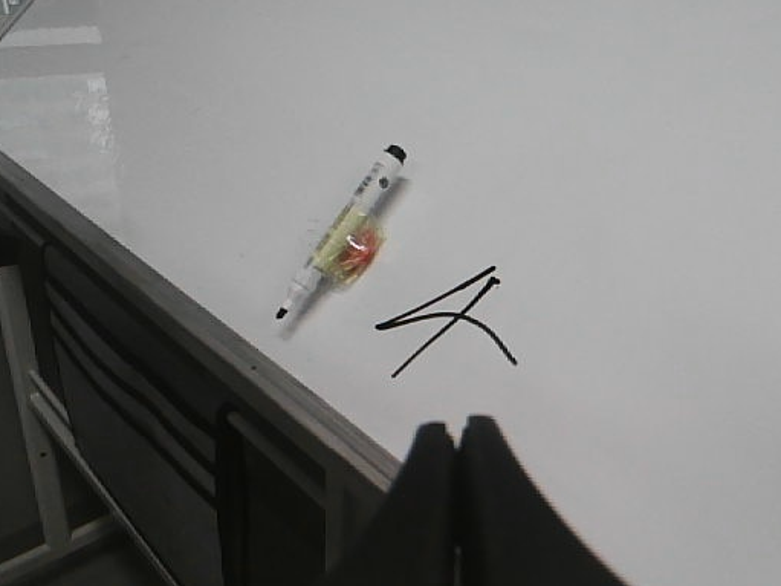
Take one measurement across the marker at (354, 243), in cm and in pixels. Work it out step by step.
Physical span: about 3.1 cm
Opposite edges: (331, 227), (372, 256)
Apparent span = sqrt((372 - 331)^2 + (256 - 227)^2) = 50 px
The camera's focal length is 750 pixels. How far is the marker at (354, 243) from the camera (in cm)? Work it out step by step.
Depth = focal length * physical span / apparent span = 750 * 3.1 / 50 = 46.5 cm
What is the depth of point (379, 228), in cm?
48.5
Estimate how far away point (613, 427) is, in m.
0.363
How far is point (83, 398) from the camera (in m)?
0.856
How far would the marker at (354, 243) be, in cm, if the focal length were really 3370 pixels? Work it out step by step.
Depth = focal length * physical span / apparent span = 3370 * 3.1 / 50 = 208.9 cm
